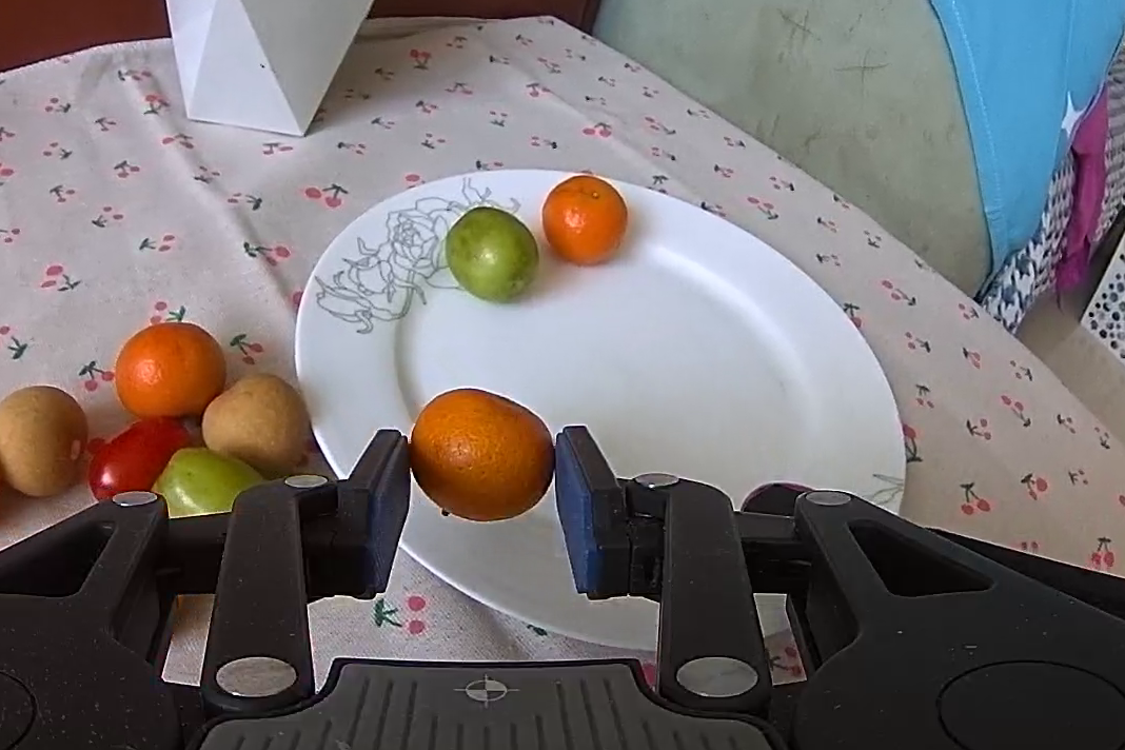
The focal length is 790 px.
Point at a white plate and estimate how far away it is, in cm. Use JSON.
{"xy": [699, 355], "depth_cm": 27.3}
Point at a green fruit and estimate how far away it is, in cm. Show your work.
Location: (489, 245)
Opposite edges: (457, 220), (526, 289)
Apparent span = sqrt((526 - 457)^2 + (289 - 220)^2) = 98 px
Actual span: about 3.2 cm
Distance from the camera = focal length * actual span / apparent span = 790 * 3.2 / 98 = 25.8 cm
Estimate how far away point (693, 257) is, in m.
0.31
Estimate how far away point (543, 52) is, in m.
0.47
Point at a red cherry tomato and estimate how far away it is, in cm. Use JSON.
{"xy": [138, 454], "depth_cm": 17.8}
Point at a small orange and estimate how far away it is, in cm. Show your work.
Location: (484, 459)
Opposite edges: (460, 517), (501, 396)
Apparent span = sqrt((501 - 460)^2 + (517 - 396)^2) = 128 px
Actual span: about 2.3 cm
Distance from the camera = focal length * actual span / apparent span = 790 * 2.3 / 128 = 14.2 cm
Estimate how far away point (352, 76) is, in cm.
40.5
